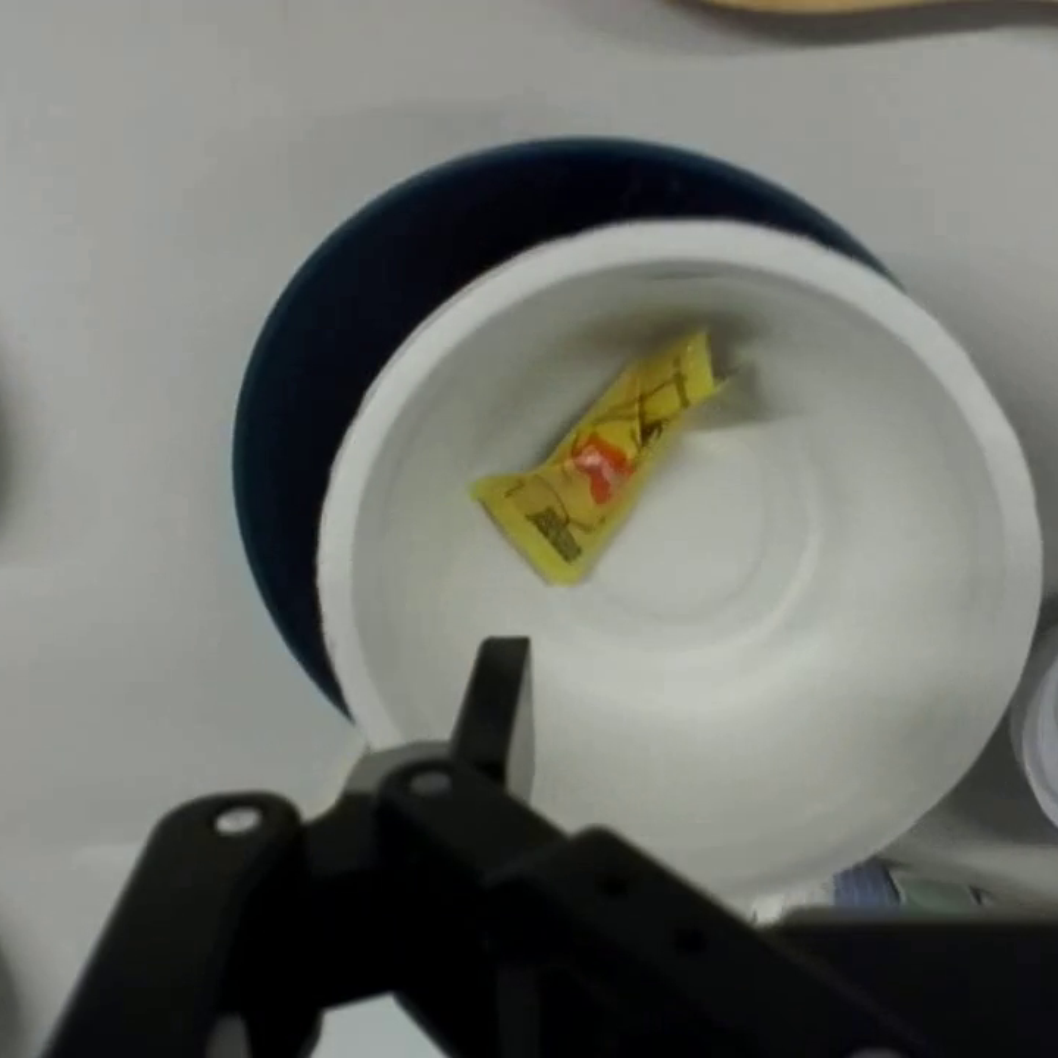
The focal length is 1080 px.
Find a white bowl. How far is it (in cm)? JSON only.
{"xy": [783, 648], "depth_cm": 28.8}
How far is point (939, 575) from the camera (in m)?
0.253
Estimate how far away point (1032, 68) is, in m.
0.275
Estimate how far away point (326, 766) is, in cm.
38.3
